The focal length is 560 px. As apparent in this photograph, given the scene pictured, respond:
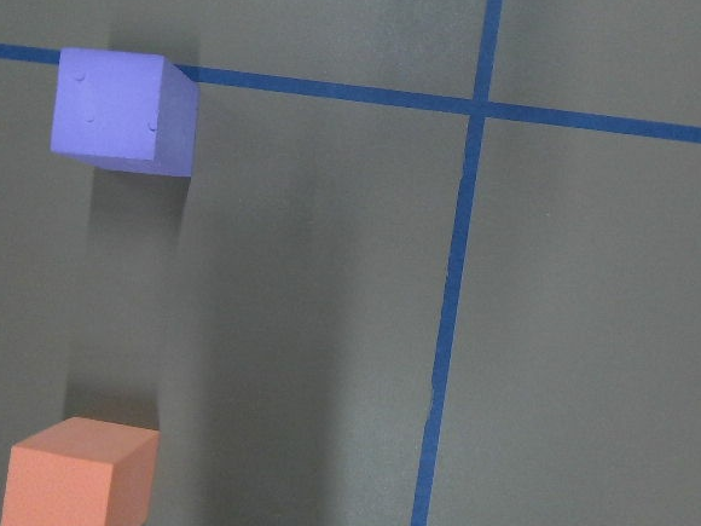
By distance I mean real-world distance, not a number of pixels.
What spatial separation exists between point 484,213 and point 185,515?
0.921 ft

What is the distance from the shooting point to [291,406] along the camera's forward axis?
36.7 centimetres

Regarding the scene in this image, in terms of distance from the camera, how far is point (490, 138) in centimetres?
36.1

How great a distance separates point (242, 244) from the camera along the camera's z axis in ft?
1.215

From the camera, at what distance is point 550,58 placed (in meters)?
0.358

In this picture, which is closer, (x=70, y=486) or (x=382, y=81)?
(x=70, y=486)

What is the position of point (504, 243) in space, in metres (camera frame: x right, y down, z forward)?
(0.100, -0.013, 0.360)

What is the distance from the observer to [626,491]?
13.93 inches

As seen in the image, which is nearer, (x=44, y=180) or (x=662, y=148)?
(x=662, y=148)

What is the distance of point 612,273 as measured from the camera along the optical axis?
0.355 m

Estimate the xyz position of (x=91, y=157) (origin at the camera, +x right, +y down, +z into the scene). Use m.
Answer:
(-0.152, -0.062, 0.328)

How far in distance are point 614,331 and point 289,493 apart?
0.773ft

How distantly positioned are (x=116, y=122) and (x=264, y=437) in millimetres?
215

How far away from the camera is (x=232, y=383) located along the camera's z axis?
0.370 metres

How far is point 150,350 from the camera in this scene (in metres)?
0.374

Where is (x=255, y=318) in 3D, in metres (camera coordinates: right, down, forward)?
(-0.063, 0.037, 0.369)

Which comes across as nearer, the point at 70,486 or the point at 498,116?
the point at 70,486

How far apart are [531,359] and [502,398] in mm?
31

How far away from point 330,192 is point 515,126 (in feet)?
0.418

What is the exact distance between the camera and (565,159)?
14.08 inches

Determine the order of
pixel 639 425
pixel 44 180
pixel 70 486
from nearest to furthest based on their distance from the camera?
pixel 70 486
pixel 639 425
pixel 44 180

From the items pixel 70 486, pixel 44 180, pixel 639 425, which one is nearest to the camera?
pixel 70 486

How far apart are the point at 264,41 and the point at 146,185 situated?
12.4 centimetres
